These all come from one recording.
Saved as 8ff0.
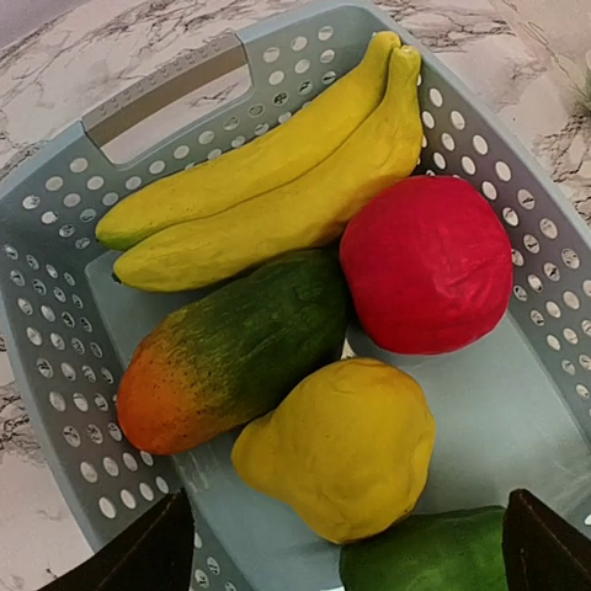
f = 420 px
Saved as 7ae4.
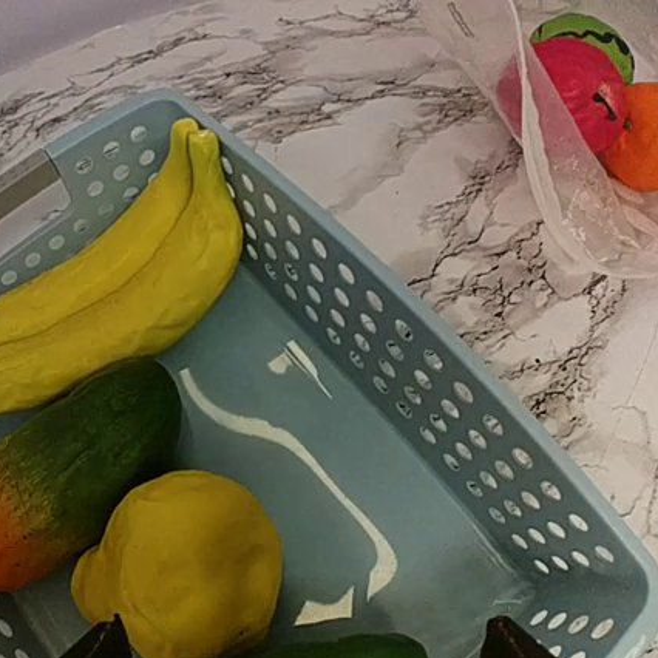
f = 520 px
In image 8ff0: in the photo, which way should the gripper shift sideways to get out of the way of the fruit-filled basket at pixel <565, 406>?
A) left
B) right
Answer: A
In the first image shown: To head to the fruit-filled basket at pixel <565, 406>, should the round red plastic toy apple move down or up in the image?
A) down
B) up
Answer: A
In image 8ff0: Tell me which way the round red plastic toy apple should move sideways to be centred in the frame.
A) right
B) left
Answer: B
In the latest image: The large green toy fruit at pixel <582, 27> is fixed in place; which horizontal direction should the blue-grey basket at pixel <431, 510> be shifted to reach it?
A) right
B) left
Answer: A
